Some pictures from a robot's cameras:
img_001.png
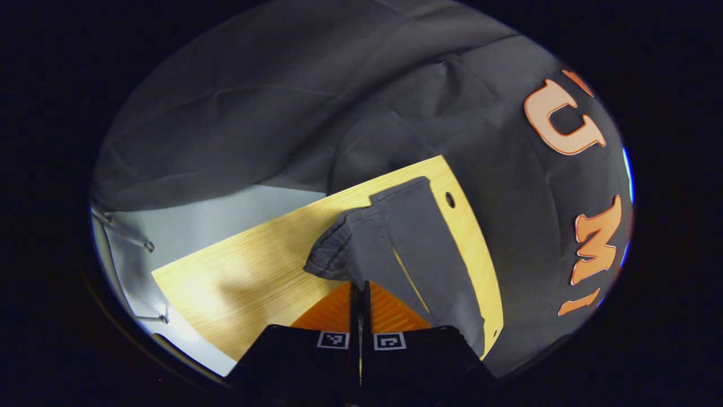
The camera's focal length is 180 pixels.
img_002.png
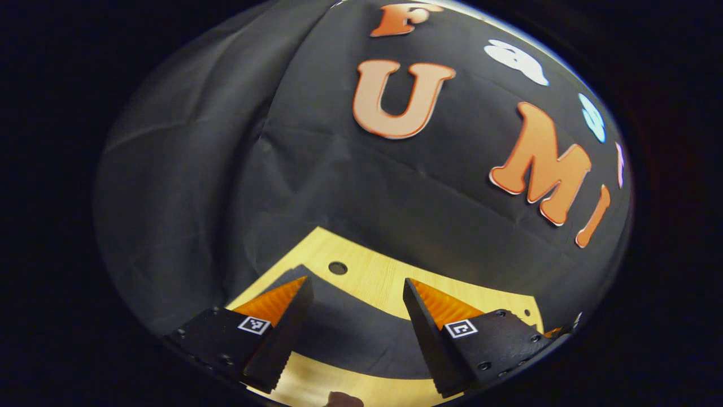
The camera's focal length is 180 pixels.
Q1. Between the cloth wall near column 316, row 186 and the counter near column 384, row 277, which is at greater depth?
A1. the cloth wall

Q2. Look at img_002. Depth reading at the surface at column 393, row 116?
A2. 44.2 cm

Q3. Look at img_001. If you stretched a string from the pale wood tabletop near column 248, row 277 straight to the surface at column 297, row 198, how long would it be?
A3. 98.7 cm

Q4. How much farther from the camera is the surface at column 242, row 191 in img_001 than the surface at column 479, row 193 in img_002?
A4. 45.8 cm

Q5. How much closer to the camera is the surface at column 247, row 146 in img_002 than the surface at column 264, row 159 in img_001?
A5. 15.3 cm

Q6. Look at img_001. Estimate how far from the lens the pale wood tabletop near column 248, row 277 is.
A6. 14.8 cm

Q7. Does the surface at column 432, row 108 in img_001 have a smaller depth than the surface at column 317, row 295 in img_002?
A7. no

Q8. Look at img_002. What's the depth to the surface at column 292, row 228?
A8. 73.1 cm

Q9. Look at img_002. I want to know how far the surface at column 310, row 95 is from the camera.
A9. 45.9 cm

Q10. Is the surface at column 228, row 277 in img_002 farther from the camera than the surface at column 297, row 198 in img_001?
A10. no

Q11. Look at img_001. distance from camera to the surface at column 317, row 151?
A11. 83.1 cm

